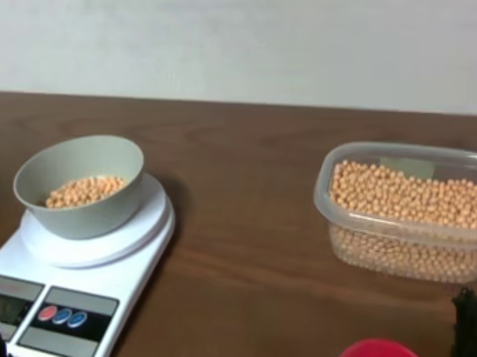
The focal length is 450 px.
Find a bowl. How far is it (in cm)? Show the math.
Position in the image: (91, 155)
Edges: (14, 186), (138, 186)
Size in the image = 138 - 14 = 124 px
Actual size ≈ 11.5 cm
Distance = focal length · actual size / size in the image = 450 · 11.5 / 124 = 41.7 cm
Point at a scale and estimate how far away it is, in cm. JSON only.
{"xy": [58, 286], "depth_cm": 38.2}
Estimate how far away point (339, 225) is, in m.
0.348
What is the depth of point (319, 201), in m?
0.367
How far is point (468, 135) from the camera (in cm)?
55.1
